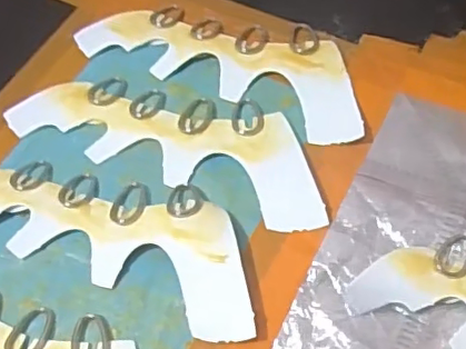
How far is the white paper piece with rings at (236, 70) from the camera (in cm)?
43.7
